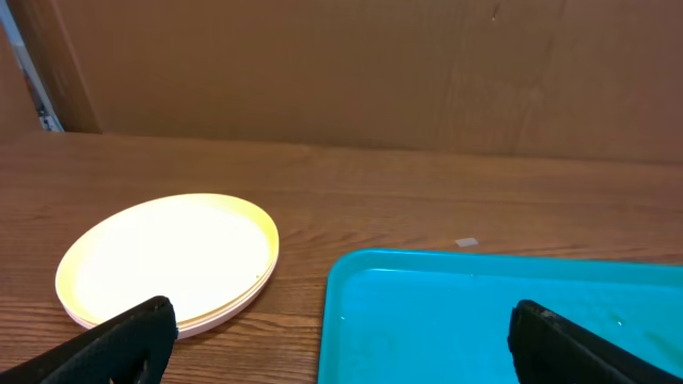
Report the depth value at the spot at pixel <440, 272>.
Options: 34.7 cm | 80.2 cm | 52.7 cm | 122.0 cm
34.7 cm
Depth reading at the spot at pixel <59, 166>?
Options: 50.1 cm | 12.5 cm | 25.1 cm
50.1 cm
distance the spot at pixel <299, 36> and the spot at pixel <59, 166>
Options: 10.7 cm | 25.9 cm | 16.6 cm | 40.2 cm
40.2 cm
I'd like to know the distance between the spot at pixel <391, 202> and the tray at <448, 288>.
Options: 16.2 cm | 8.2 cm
16.2 cm
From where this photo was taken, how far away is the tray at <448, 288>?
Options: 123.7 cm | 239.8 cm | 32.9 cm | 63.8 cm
32.9 cm
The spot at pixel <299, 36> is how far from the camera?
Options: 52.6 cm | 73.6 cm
52.6 cm
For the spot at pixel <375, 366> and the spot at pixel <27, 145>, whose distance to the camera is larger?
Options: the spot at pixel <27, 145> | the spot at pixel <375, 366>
the spot at pixel <27, 145>
